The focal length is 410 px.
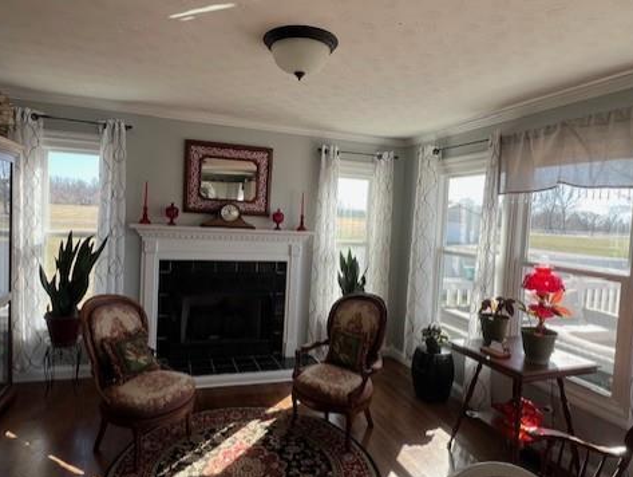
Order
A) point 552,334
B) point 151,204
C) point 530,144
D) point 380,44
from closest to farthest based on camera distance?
point 380,44, point 552,334, point 530,144, point 151,204

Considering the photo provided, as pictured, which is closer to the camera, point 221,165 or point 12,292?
point 12,292

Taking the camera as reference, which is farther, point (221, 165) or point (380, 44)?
point (221, 165)

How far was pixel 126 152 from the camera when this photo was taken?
363cm

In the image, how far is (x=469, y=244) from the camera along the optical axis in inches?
154

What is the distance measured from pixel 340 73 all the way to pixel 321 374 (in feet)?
6.79

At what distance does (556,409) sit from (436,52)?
2.47 metres

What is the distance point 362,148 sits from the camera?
446 cm

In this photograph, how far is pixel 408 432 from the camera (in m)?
3.09

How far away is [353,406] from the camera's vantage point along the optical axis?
2785 mm

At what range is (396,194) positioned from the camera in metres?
4.64

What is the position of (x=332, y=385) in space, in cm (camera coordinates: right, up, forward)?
(11, -100, 286)

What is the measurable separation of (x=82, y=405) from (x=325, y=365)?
1930 millimetres

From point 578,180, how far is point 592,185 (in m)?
0.10

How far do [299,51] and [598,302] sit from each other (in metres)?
2.42

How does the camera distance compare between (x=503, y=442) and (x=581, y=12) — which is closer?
(x=581, y=12)

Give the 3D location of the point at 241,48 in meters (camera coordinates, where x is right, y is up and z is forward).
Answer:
(-0.42, 1.05, 2.22)

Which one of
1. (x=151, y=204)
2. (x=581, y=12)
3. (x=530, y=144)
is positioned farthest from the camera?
(x=151, y=204)

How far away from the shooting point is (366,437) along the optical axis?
2973 millimetres

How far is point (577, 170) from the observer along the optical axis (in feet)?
8.81

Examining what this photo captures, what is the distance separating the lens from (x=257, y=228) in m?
4.12

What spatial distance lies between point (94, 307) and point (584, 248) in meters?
3.26

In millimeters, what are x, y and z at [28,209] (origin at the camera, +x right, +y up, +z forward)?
(-2371, 241, 3323)
